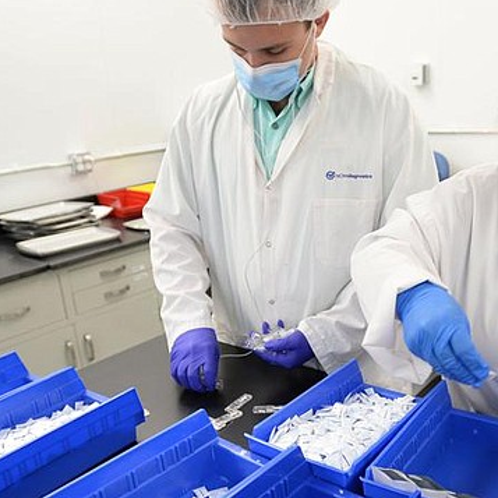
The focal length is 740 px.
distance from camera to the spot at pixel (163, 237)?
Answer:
about 1.60 meters
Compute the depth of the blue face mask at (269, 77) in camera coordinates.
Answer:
about 1.35 meters
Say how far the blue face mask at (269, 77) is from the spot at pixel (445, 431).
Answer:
about 0.71 meters
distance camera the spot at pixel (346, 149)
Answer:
about 1.45 meters
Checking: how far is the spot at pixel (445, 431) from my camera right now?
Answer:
about 1.00 meters
